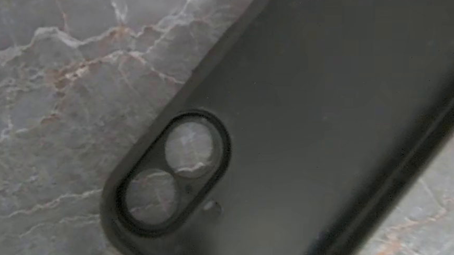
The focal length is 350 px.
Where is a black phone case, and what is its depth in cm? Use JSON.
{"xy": [357, 60], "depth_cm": 11.4}
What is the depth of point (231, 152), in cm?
11.1
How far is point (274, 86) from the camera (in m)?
0.111
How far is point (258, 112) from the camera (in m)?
0.110
